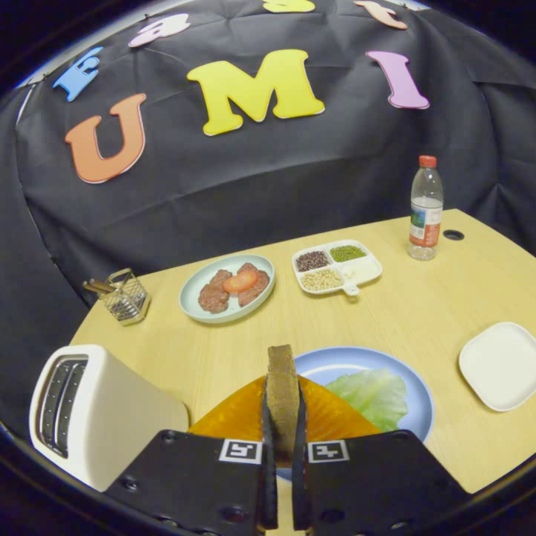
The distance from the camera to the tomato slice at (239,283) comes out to 18.1 inches.
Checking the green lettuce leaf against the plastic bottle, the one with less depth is the green lettuce leaf.
